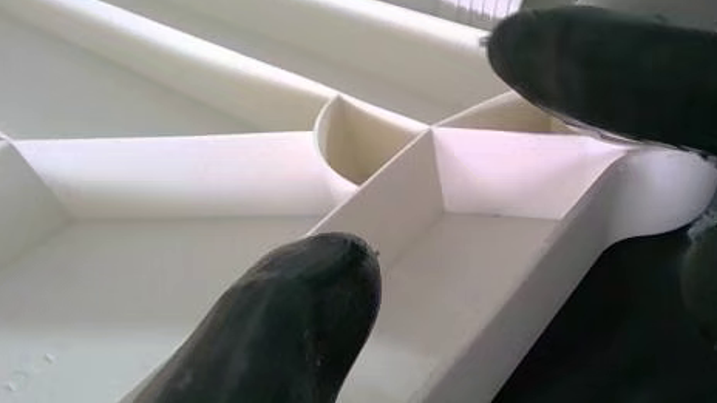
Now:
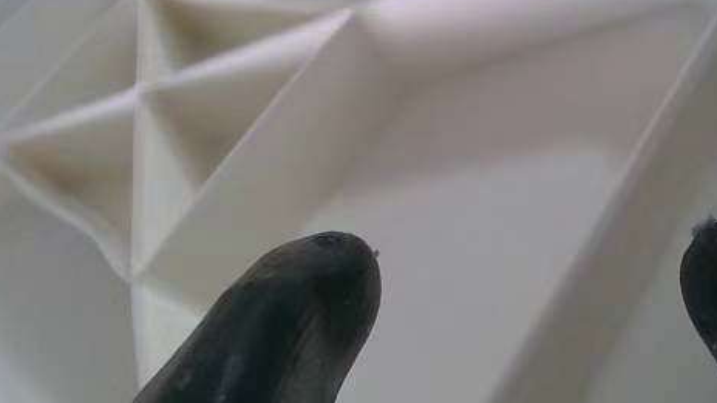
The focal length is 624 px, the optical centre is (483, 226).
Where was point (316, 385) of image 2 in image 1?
on the gripper
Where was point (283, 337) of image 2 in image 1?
on the gripper
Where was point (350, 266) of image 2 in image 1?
on the gripper
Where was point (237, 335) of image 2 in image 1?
on the gripper
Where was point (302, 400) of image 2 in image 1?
on the gripper
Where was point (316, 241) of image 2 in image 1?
on the gripper
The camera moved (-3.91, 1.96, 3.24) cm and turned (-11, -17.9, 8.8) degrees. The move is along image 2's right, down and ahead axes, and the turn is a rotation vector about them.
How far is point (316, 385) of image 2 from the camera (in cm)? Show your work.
In image 1: it moves with the camera, so can't triangulate
Estimated depth ≈ 7.4 cm
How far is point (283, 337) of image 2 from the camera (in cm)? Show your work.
In image 1: it moves with the camera, so can't triangulate
Estimated depth ≈ 6.7 cm
